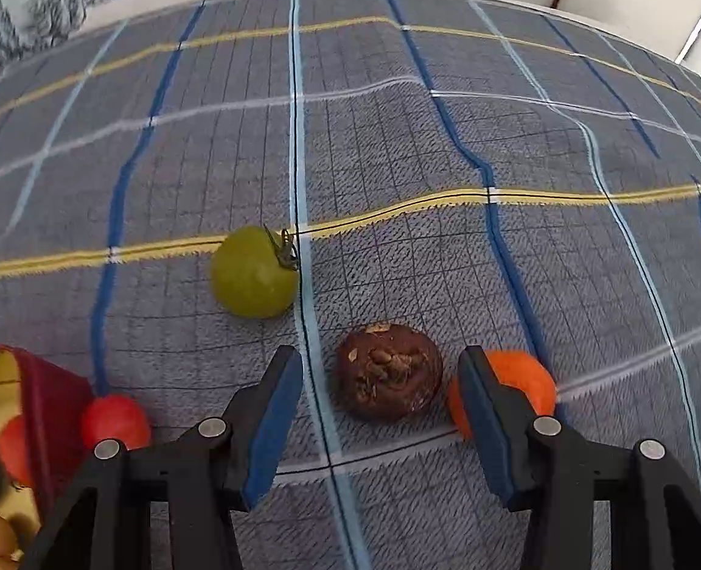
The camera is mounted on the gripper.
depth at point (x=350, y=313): 16.3 centimeters.
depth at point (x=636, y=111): 26.4 centimeters.
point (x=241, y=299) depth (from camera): 14.3 centimeters.
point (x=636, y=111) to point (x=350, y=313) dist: 35.4 centimeters.
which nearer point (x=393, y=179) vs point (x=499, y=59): Point (x=393, y=179).
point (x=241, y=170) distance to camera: 19.8 centimeters.
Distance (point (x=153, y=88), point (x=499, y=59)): 29.8 centimeters.
